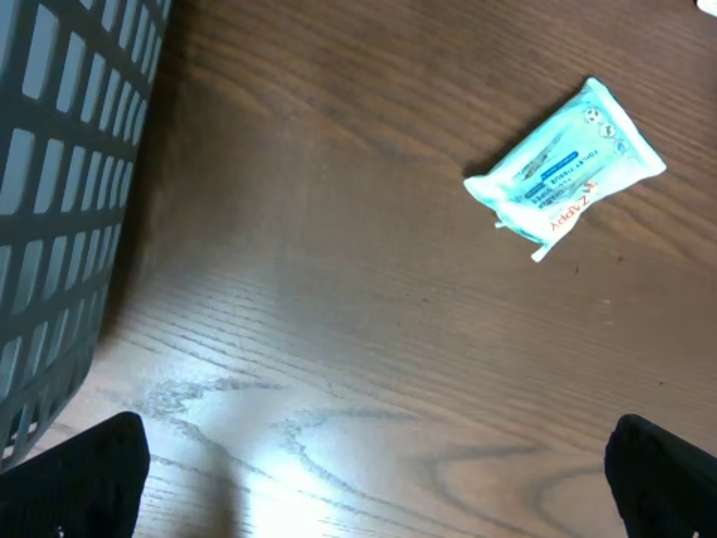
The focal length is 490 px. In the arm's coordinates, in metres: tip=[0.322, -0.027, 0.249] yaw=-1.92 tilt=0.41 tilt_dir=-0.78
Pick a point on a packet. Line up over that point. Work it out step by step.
Packet: pixel (584, 156)
Where the gripper would land: (308, 286)
Offset right in the picture: about 0.190 m
Offset up in the picture: about 0.093 m
Picture right, in the arm's axes = (cos(yaw), sin(yaw)) = (cos(-1.92), sin(-1.92)) = (-0.342, -0.940)
Picture up, in the arm's axes = (-sin(yaw), cos(yaw)) = (0.940, -0.342)
Move = offset right * picture right + offset up * picture up = 0.190 * (-0.342, -0.940) + 0.093 * (0.940, -0.342) = (0.022, -0.210) m
Target = tip + move = (0.322, -0.027) + (0.022, -0.210) = (0.344, -0.237) m
Distance to move = sqrt(0.022^2 + (-0.210)^2) = 0.211 m
Already lined up (within 0.02 m)? 0.211 >= 0.02, so no
